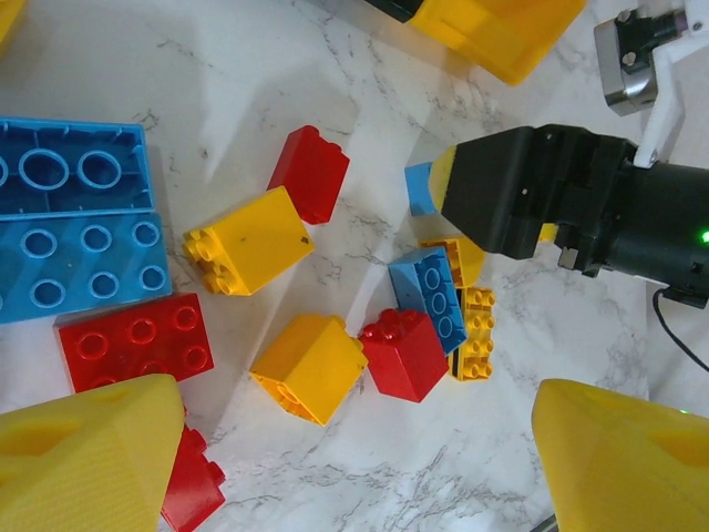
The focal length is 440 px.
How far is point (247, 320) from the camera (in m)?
0.206
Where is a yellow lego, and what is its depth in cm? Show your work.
Pixel: (308, 370)
Endpoints: (280, 335), (346, 394)
Apparent span = sqrt((346 - 280)**2 + (394 - 335)**2) = 89 px
Physical span ~ 4.2 cm
Depth = focal length * physical span / apparent span = 440 * 4.2 / 89 = 20.8 cm
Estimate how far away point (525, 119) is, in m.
0.387
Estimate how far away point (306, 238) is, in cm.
19.1
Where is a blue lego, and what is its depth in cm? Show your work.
Pixel: (62, 169)
Endpoints: (76, 122), (76, 213)
Apparent span = 213 - 122 = 91 px
Physical span ~ 3.0 cm
Depth = focal length * physical span / apparent span = 440 * 3.0 / 91 = 14.5 cm
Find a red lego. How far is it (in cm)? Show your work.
Pixel: (311, 169)
Endpoints: (278, 161), (340, 186)
Apparent span = sqrt((340 - 278)**2 + (186 - 161)**2) = 67 px
Physical span ~ 3.4 cm
Depth = focal length * physical span / apparent span = 440 * 3.4 / 67 = 22.3 cm
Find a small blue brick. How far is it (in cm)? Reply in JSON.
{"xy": [422, 277], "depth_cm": 25.7}
